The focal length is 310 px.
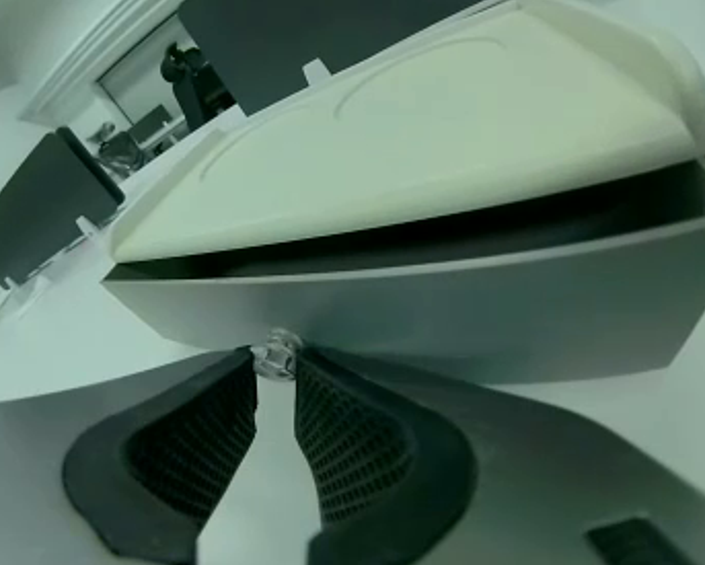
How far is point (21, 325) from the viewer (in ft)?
1.313

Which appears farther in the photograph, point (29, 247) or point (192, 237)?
point (29, 247)

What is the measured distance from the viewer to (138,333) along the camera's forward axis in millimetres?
227

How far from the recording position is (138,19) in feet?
6.034

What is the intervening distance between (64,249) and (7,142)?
3.295 metres

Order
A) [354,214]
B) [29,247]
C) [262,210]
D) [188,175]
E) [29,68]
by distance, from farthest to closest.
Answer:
1. [29,68]
2. [29,247]
3. [188,175]
4. [262,210]
5. [354,214]

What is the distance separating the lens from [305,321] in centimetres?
11.3

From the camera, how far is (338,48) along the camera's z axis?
1.263 ft

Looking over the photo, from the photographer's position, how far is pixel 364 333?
0.111m

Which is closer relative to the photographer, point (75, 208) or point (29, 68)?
point (75, 208)

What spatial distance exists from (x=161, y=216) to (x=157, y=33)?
3.914 m

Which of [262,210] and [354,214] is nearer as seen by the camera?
[354,214]

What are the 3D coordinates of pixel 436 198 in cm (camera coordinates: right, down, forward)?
(1.9, -1.8, 6.9)

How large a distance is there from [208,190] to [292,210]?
61mm

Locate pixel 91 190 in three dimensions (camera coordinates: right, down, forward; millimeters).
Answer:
(-571, -177, 506)

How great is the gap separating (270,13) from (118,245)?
16.65 inches

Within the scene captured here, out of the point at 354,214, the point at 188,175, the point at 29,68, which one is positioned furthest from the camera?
the point at 29,68

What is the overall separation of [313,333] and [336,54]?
45.5 cm

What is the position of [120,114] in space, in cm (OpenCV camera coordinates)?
(-283.7, -198.7, 271.5)

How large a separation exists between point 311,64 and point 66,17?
12.439ft

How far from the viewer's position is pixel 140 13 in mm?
1794

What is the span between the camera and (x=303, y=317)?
0.111 meters

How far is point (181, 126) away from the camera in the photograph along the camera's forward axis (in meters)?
2.693
